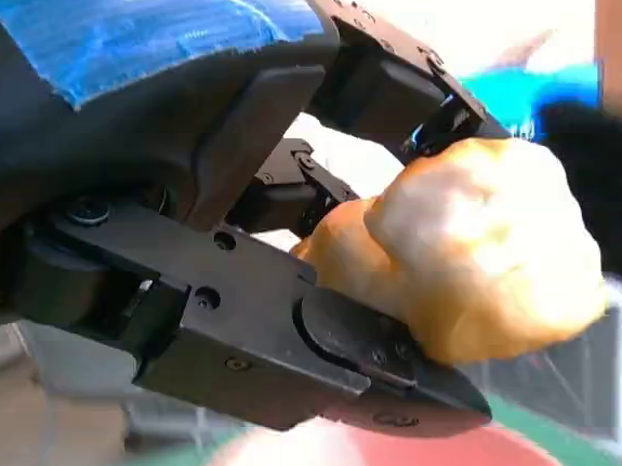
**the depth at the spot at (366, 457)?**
30 centimeters

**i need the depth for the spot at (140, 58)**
5 centimeters

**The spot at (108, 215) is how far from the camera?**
6 centimeters

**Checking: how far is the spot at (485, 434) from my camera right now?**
26 centimeters

